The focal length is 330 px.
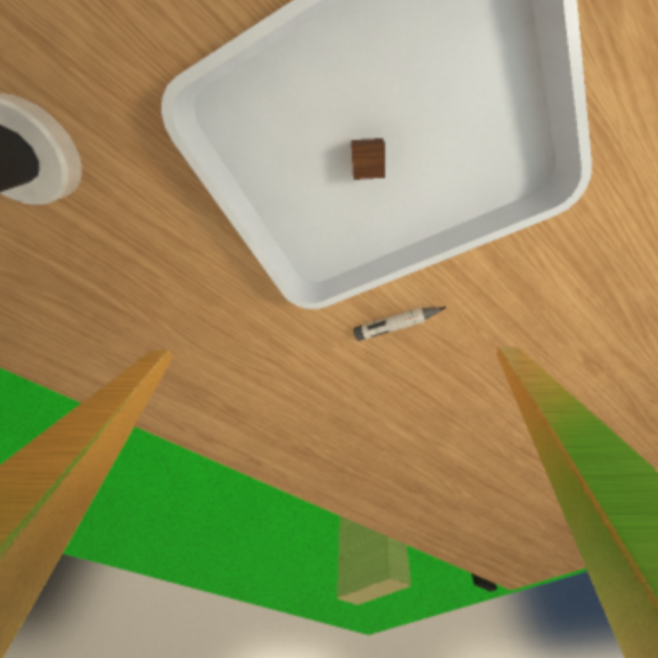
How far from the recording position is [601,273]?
1.107ft

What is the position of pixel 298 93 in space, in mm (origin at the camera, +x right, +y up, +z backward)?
(-25, 196, -248)

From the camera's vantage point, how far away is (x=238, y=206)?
0.948 ft

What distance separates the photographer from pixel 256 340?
434mm

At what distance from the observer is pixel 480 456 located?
578 mm

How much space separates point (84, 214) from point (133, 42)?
0.561 ft

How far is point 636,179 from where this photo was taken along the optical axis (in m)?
0.270

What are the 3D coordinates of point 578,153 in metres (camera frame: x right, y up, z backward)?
(0.198, 0.139, -0.227)

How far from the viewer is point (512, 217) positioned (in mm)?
273

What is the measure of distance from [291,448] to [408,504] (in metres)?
0.281

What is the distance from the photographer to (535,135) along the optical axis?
25.2 centimetres

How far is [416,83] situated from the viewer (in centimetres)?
23.5

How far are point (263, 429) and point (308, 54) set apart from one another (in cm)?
49.9

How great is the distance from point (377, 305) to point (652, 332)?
1.148 feet
